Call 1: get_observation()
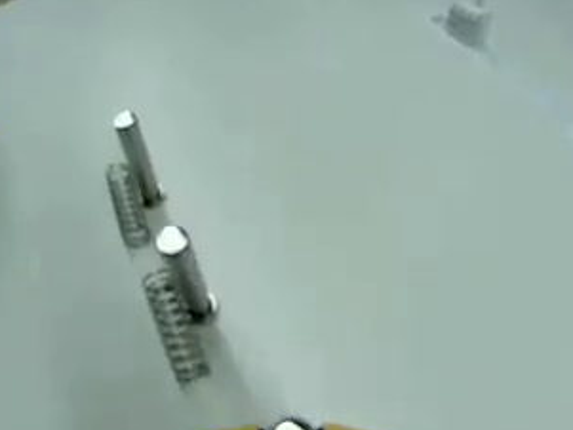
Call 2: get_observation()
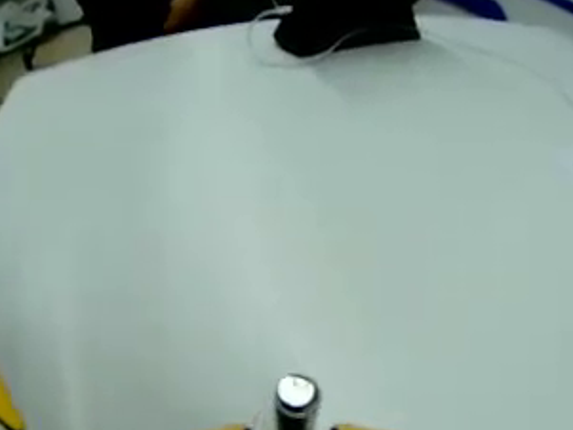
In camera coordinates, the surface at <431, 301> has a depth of 8 in.
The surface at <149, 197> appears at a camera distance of 11 in.
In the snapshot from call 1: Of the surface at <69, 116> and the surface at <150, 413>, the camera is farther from the surface at <69, 116>.
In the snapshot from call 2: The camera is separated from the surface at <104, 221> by 10 in.
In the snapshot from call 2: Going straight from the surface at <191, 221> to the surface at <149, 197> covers 2 in.
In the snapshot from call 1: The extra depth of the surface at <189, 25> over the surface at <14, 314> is 7 in.
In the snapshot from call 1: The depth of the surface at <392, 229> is 8 in.
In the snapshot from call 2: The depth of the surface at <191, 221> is 10 in.
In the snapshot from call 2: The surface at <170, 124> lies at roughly 14 in from the camera.
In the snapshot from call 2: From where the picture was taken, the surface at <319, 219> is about 10 in away.
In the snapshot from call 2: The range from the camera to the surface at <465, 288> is 9 in.
